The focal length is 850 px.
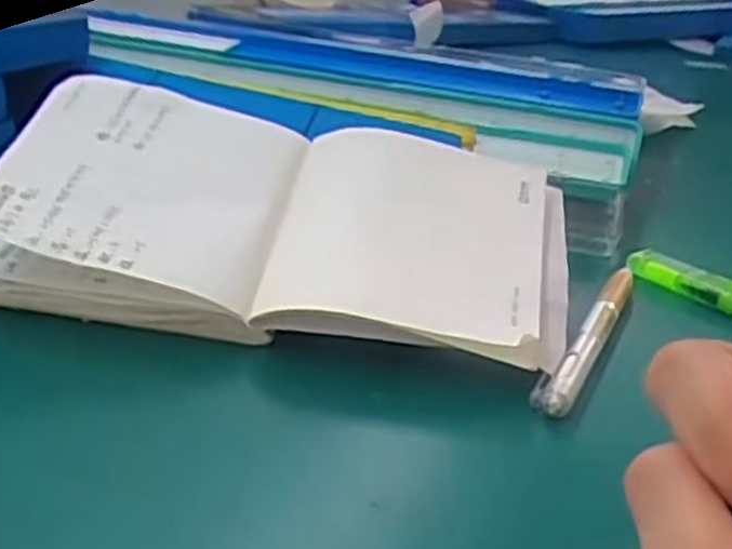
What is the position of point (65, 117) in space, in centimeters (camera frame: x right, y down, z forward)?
(-13.8, -7.2, 39.5)

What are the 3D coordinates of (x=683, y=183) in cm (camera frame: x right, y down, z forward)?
(24.8, -7.1, 65.9)

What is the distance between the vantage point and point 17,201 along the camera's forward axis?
34.3 cm

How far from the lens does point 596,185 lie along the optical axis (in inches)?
19.28

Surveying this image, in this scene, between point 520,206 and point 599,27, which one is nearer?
point 520,206

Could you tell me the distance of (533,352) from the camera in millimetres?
322

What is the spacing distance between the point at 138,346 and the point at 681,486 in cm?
24.9

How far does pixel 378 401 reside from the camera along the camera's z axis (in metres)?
0.33

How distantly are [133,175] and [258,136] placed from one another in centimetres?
7.2

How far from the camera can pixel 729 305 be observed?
1.253 ft

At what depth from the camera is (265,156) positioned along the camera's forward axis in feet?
1.35

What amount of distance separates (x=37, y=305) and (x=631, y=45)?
0.95m

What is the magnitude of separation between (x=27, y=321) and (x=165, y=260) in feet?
0.22

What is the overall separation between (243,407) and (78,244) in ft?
0.30

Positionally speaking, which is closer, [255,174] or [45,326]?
[45,326]

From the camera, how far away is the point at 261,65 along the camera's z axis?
0.63 metres

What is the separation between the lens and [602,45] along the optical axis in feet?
3.56

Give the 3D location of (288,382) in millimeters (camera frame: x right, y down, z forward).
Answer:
(-31, 43, 341)

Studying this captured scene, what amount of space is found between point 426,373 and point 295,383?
0.05 m

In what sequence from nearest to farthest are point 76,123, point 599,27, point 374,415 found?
1. point 374,415
2. point 76,123
3. point 599,27

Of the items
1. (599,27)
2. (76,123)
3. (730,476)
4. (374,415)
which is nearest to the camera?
(730,476)

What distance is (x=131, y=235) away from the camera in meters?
0.34

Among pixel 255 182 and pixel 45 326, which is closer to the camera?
pixel 45 326
